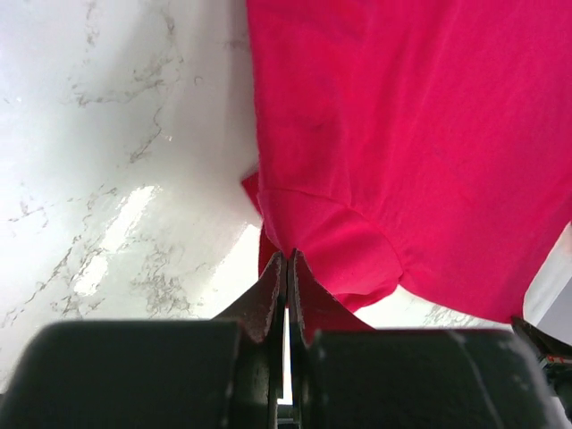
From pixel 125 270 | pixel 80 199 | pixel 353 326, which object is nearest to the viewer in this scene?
pixel 353 326

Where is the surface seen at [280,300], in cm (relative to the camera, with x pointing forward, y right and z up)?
(9.3, -0.3, -2.3)

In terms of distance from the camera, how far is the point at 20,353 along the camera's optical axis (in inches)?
6.79

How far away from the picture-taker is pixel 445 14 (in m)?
0.226

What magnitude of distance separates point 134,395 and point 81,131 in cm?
15.0

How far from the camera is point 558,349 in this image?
492 mm

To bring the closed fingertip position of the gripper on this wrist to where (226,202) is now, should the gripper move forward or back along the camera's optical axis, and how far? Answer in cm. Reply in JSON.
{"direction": "forward", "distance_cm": 5.3}

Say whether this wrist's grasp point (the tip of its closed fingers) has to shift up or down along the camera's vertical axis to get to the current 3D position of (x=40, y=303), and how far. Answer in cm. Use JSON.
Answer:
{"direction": "down", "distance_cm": 2.4}

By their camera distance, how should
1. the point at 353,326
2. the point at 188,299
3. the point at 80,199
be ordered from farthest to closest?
the point at 188,299, the point at 80,199, the point at 353,326

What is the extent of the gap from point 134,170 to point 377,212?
185 millimetres

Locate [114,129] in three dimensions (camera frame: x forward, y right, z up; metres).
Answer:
(0.155, -0.079, 0.039)

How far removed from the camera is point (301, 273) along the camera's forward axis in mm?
114

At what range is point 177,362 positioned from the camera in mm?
31

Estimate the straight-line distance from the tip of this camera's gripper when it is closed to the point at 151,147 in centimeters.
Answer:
8.5

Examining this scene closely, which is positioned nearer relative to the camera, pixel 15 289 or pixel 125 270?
pixel 15 289

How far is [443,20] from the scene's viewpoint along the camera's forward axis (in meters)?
0.227

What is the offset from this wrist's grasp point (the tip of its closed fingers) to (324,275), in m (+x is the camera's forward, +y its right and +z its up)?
(0.109, 0.026, -0.025)

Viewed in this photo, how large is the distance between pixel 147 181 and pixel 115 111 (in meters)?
0.036

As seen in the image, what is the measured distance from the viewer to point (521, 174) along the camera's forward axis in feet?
1.257

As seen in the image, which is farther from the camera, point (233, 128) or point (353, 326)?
point (233, 128)

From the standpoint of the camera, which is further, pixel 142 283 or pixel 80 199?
pixel 142 283

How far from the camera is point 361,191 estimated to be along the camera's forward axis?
10.30 inches

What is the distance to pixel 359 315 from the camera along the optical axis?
326mm

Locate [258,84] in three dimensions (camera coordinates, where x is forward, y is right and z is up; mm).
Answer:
(185, -17, 70)

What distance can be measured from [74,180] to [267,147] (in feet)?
0.323

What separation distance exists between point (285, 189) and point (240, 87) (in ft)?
0.220

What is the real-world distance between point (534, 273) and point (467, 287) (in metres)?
0.186
